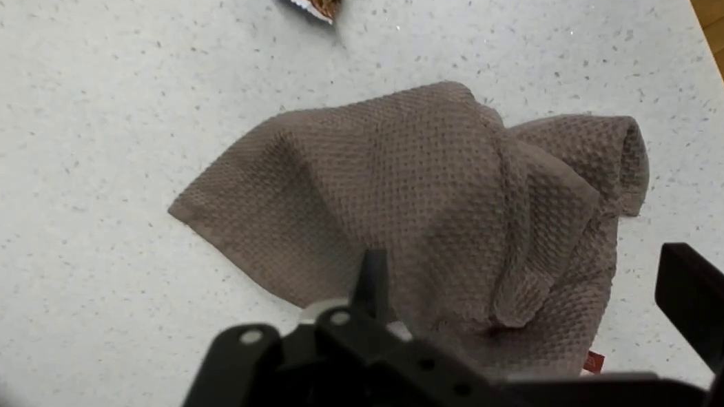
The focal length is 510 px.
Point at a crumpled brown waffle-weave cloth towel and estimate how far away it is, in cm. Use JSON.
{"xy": [424, 195], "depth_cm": 24.8}
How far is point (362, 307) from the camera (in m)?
0.126
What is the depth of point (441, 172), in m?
0.248
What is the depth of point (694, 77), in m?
0.267
